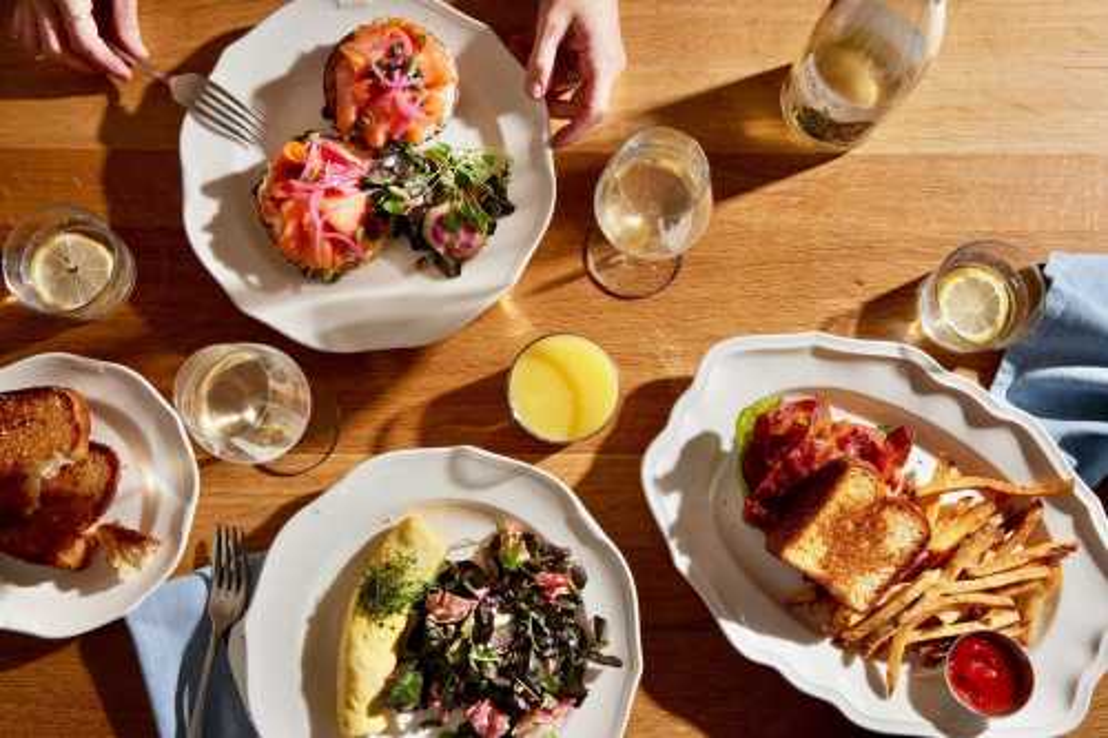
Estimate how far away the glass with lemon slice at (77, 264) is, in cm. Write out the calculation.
Edge pixels: (0, 265), (136, 265)
Actual size ~ 10.3 cm
Apparent size = 136 - 0 = 136 px
Focal length ~ 920 px
Depth = focal length * actual size / apparent size = 920 * 10.3 / 136 = 69.7 cm
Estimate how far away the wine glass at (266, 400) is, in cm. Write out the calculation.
Edge pixels: (175, 409), (336, 409)
Actual size ~ 11.9 cm
Apparent size = 336 - 175 = 161 px
Depth = focal length * actual size / apparent size = 920 * 11.9 / 161 = 68.0 cm
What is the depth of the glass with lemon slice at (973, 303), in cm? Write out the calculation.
Edge pixels: (917, 295), (1045, 295)
Actual size ~ 9.7 cm
Apparent size = 1045 - 917 = 128 px
Depth = focal length * actual size / apparent size = 920 * 9.7 / 128 = 69.7 cm
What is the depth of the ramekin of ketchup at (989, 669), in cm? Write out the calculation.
Edge pixels: (944, 674), (1034, 674)
Actual size ~ 6.3 cm
Apparent size = 1034 - 944 = 90 px
Depth = focal length * actual size / apparent size = 920 * 6.3 / 90 = 64.4 cm
